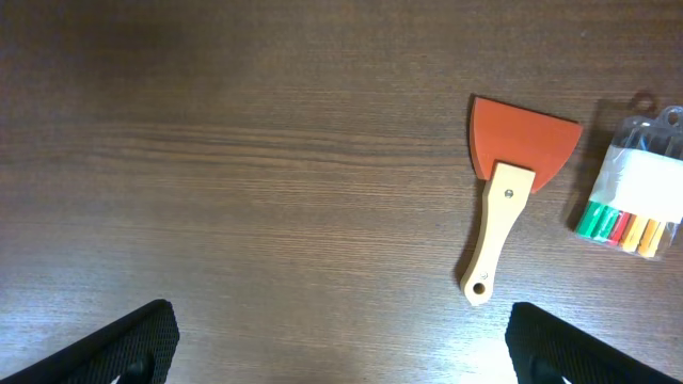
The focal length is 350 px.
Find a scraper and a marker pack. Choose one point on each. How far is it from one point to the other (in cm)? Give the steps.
Scraper: pixel (502, 213), depth ≈ 30.6 cm
Marker pack: pixel (635, 203), depth ≈ 28.1 cm
Offset in the image plane ≈ 9.9 cm
Depth offset = 30.6 − 28.1 = 2.5 cm
Straight-line distance = √(offset in the image plane² + depth offset²) = √(9.9² + 2.5²) = 10.2 cm
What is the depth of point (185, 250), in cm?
34.7
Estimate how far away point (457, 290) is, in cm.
32.7
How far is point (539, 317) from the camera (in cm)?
8.1
